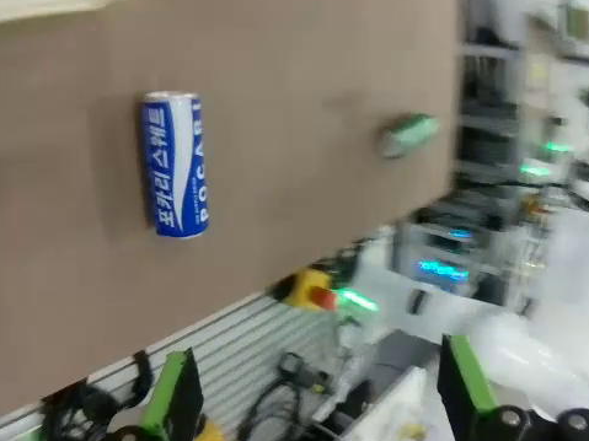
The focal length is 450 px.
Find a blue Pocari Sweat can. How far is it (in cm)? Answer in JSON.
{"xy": [171, 113], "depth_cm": 36.0}
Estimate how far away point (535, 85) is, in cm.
205.7
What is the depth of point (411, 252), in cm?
301.7
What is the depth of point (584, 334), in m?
3.318
